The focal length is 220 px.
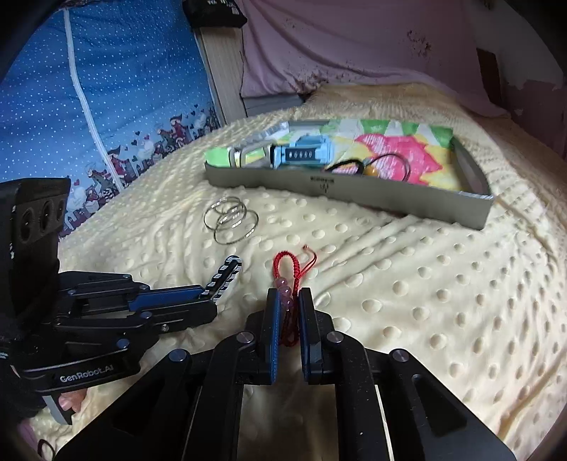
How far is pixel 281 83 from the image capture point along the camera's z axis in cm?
111.1

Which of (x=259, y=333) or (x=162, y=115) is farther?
(x=162, y=115)

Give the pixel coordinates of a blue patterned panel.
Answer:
(93,105)

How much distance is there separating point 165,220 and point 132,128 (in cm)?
82.0

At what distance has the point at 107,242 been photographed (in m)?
0.225

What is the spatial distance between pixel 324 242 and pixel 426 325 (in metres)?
0.097

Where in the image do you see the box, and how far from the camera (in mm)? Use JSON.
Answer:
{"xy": [354, 193], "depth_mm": 189}

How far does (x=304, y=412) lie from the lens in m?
0.074

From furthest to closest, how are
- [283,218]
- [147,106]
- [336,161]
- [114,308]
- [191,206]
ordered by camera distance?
1. [147,106]
2. [336,161]
3. [191,206]
4. [283,218]
5. [114,308]

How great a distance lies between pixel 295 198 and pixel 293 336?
0.464 feet

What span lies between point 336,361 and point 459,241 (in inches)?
5.60

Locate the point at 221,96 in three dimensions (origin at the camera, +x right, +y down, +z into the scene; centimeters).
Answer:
(-41.4, -93.3, 115.8)

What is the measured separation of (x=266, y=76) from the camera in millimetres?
1143

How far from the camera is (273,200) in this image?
0.701 ft

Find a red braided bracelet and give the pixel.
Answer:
(288, 270)

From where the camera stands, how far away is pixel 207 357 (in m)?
0.069

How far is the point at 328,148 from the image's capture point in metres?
0.244

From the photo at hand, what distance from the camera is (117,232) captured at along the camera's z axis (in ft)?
0.788

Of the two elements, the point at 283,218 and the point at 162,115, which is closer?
the point at 283,218

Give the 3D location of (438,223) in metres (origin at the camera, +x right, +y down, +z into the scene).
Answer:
(0.133, -0.014, 0.154)
